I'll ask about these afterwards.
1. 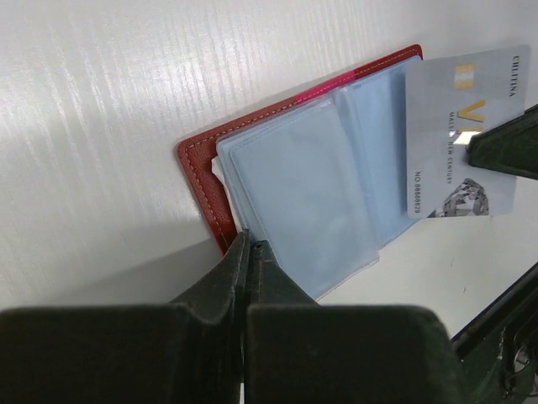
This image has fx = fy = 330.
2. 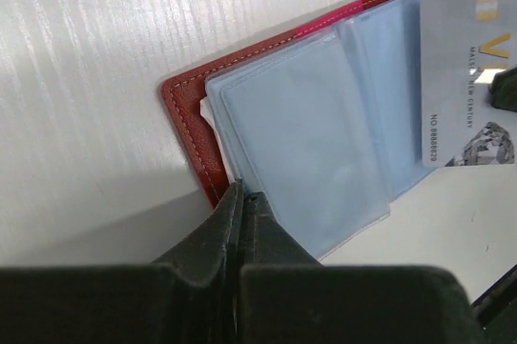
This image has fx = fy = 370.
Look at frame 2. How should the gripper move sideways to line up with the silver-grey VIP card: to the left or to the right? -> Right
